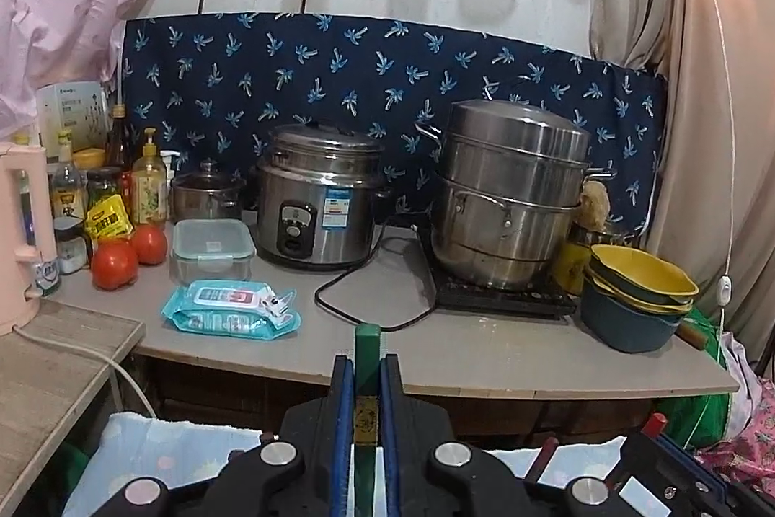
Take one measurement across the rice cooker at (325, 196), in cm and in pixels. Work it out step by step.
Actual span ~ 22.9 cm
Edges: (259, 194), (377, 198)
Span in the image = sqrt((377 - 259)**2 + (198 - 194)**2) = 118 px
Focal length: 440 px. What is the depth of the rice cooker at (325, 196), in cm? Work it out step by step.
Depth = focal length * actual span / span in the image = 440 * 22.9 / 118 = 85.4 cm
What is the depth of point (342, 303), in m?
0.760
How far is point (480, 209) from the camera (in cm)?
74.1
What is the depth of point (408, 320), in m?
0.738
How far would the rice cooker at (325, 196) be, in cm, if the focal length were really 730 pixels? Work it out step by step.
Depth = focal length * actual span / span in the image = 730 * 22.9 / 118 = 141.7 cm
